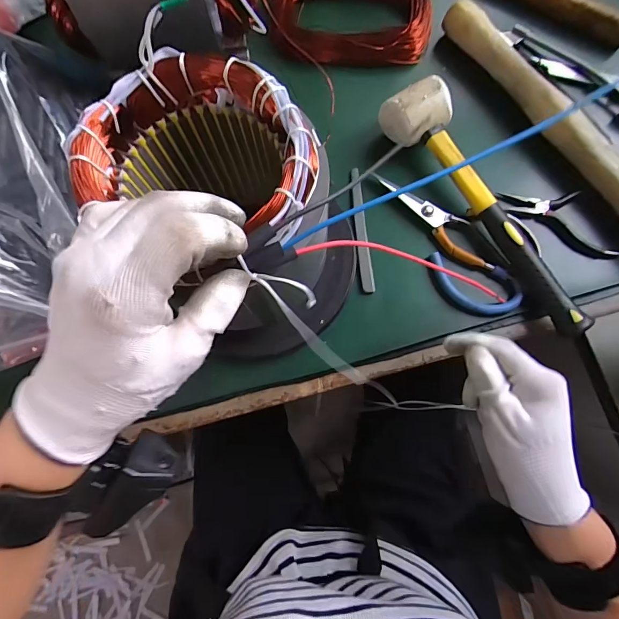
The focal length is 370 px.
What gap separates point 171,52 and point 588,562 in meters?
0.412

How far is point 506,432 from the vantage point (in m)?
0.250

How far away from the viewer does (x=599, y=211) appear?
0.371 meters

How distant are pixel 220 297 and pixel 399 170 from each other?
31.2 cm

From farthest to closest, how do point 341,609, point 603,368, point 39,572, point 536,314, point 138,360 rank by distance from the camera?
point 603,368
point 536,314
point 341,609
point 39,572
point 138,360

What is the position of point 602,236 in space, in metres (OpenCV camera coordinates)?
(0.293, -0.073, 0.374)

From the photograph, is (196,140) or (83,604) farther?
(83,604)

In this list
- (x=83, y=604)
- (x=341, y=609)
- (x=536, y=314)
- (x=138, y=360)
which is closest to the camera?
(x=138, y=360)

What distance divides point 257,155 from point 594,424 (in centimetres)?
61.2

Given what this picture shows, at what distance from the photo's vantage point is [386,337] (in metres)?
0.358

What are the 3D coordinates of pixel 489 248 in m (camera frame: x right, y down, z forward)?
(0.176, -0.060, 0.366)

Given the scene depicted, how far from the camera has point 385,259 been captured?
36.6 cm

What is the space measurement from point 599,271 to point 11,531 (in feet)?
1.575

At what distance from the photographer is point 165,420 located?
35.1 centimetres

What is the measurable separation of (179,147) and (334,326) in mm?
198

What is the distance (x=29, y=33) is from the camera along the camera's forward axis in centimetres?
44.5

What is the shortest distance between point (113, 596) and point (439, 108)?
4.381 feet

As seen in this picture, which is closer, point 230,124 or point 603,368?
point 230,124

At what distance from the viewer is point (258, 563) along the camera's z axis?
406mm

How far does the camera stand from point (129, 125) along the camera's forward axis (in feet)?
0.782

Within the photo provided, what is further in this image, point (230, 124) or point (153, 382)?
point (230, 124)

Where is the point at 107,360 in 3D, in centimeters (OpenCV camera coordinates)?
(-8.4, 2.1, 15.4)

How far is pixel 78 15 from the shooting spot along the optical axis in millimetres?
285
